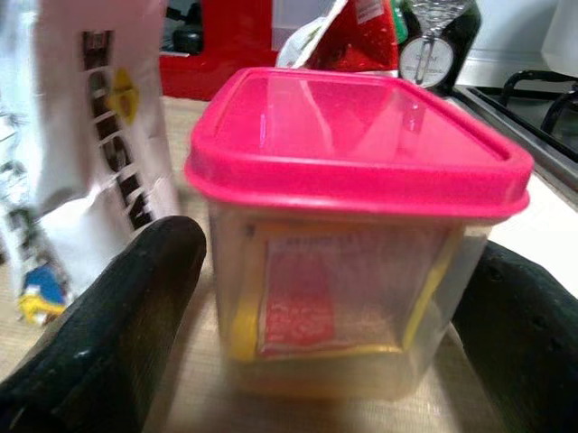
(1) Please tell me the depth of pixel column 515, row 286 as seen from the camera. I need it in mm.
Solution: about 71 millimeters
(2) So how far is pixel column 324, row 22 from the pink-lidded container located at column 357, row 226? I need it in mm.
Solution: about 102 millimeters
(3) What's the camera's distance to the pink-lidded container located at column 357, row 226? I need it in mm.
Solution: about 64 millimeters
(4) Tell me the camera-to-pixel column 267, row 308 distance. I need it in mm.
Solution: about 77 millimeters
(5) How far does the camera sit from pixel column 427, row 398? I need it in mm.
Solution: about 88 millimeters
